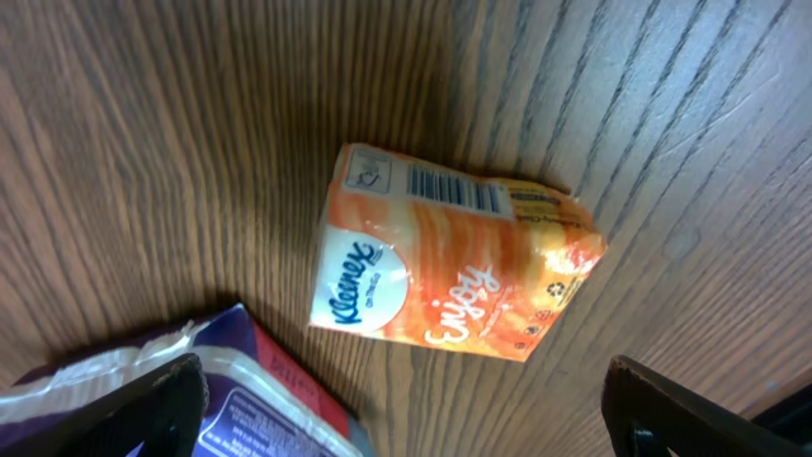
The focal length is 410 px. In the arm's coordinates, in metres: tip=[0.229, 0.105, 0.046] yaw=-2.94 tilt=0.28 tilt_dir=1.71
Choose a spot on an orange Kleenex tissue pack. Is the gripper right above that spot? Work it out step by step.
Orange Kleenex tissue pack: at (461, 254)
Where the gripper would land: (403, 300)
Gap right in the picture ≈ 0.014 m
Gap up in the picture ≈ 0.014 m
Picture right, in the arm's axes = (cos(yaw), sin(yaw)) = (cos(-2.94), sin(-2.94)) = (-0.980, -0.200)
Picture up, in the arm's axes = (-sin(yaw), cos(yaw)) = (0.200, -0.980)
Move = gap right × picture right + gap up × picture up = 0.014 × (-0.980, -0.200) + 0.014 × (0.200, -0.980) = (-0.011, -0.017) m
Goal = tip + move = (0.229, 0.105) + (-0.011, -0.017) = (0.218, 0.088) m
Length of the move = √((-0.011)² + (-0.017)²) = 0.02025 m
Lined up (within 0.02 m)? 0.02025 ≥ 0.02, so no
